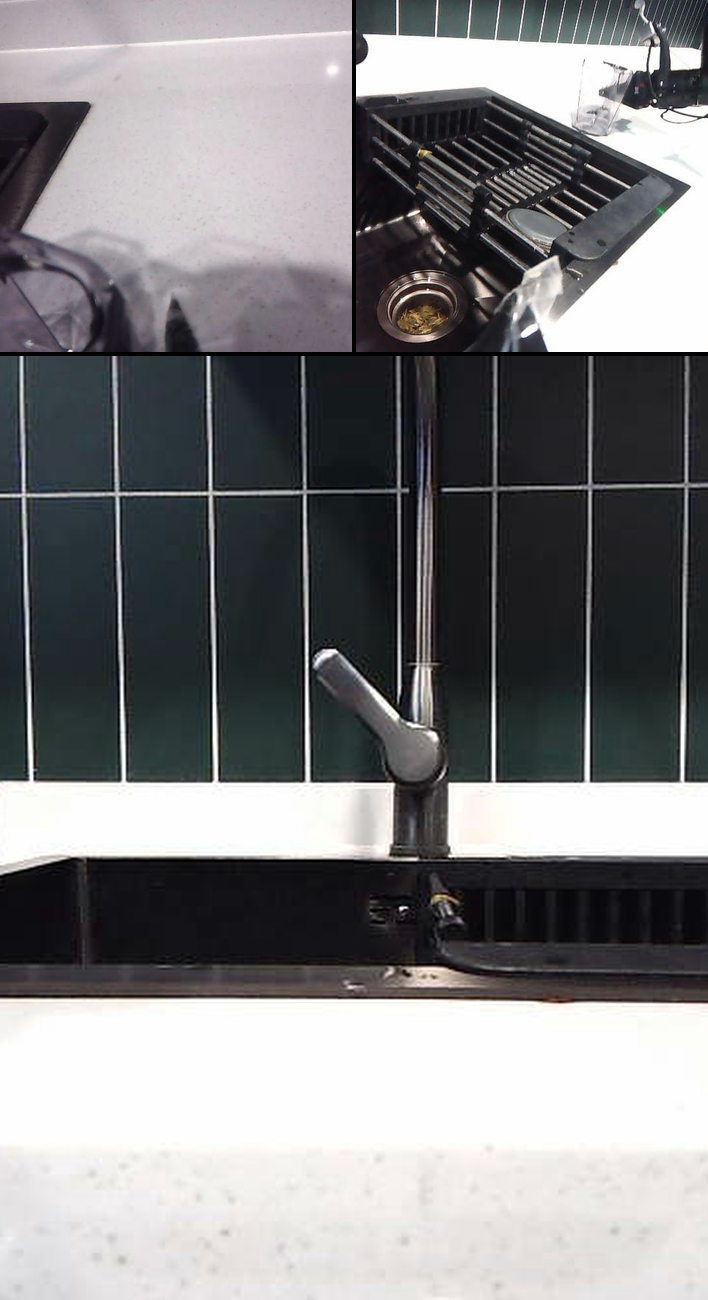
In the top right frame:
From the camera, how far is the steel drain strainer at (421, 308)? Answer in centimeters. 46.9 centimetres
Which would the camera see as farther away: point (578, 129) or point (439, 208)? Point (578, 129)
What distance separates the black slatted rack at (491, 177) from the camera? Answer in centimeters. 47.9 centimetres
